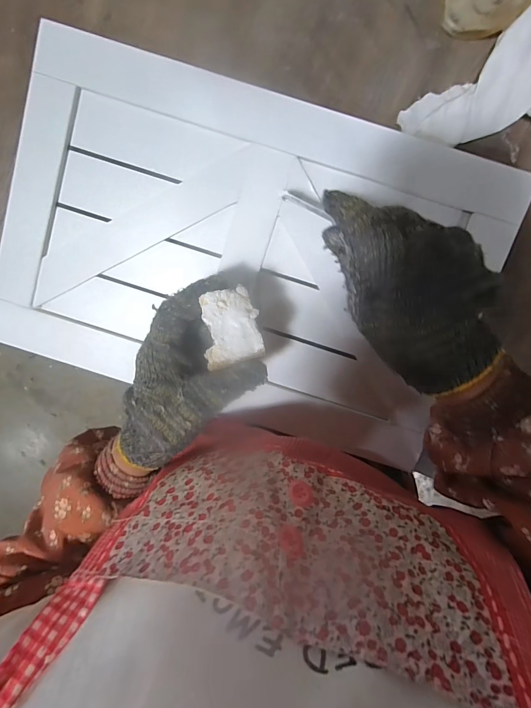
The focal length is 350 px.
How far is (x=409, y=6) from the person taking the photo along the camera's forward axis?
0.256 meters

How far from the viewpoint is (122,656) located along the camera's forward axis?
0.592ft

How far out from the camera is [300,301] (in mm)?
310

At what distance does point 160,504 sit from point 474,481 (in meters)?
0.226

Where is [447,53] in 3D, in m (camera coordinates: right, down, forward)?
(0.147, -0.245, 0.265)

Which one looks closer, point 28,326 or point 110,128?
point 110,128

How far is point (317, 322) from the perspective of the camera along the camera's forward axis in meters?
0.313

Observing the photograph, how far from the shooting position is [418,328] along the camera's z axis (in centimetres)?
19.8

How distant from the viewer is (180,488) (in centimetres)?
24.3

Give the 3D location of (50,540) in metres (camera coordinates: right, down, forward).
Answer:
(-0.171, 0.144, 0.283)

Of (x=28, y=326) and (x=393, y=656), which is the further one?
(x=28, y=326)

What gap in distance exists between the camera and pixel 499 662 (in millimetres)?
185

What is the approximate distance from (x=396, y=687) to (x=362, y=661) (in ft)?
0.047

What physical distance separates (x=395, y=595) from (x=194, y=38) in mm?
404

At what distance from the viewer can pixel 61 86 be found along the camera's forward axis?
250 mm

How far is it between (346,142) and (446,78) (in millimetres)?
98

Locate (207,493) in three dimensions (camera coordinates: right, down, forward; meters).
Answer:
(-0.039, 0.087, 0.233)

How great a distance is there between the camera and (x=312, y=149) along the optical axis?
10.64 inches

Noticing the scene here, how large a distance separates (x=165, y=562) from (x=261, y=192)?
0.870 feet

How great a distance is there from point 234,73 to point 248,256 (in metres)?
0.152

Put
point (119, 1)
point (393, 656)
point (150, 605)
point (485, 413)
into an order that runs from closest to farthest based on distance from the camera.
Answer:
point (393, 656), point (150, 605), point (485, 413), point (119, 1)

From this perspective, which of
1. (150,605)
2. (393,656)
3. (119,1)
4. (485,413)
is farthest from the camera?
(119,1)

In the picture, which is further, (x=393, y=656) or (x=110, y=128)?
(x=110, y=128)
